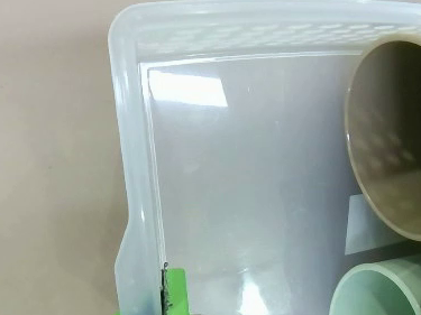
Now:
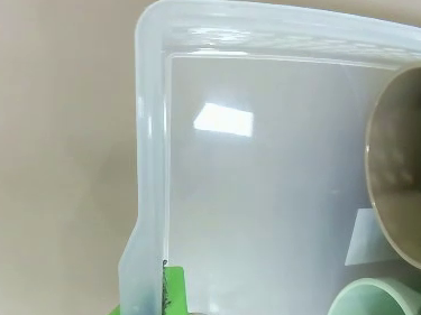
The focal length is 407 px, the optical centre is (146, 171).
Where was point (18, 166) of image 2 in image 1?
out of view
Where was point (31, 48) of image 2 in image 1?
out of view
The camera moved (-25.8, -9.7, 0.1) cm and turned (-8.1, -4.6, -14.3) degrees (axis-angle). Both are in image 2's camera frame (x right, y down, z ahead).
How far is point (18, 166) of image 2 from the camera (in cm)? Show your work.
In image 1: out of view, so can't triangulate
Depth by eye ~ 27.3 cm
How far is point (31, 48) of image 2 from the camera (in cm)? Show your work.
In image 1: out of view, so can't triangulate
Depth by eye ~ 24.3 cm
